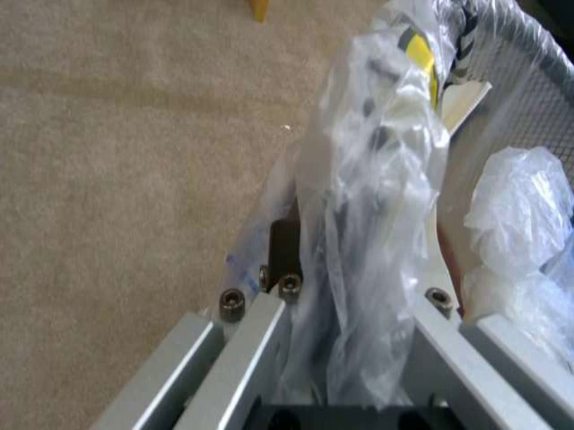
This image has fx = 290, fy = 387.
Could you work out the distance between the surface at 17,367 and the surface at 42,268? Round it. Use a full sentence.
The actual distance between the surface at 17,367 and the surface at 42,268 is close to 9 centimetres.

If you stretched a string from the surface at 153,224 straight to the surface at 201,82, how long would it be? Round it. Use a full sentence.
The surface at 153,224 and the surface at 201,82 sit about 27 centimetres from each other.

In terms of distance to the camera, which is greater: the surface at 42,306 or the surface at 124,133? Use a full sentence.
When the surface at 42,306 and the surface at 124,133 are compared by camera distance, the farther is the surface at 124,133.

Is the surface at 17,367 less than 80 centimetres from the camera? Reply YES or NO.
YES

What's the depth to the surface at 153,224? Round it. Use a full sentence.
The distance between the lens and the surface at 153,224 is 45 centimetres.

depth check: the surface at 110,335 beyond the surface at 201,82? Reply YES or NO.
NO

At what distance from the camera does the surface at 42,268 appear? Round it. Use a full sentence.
From the look of it, the surface at 42,268 is 37 centimetres from the camera.

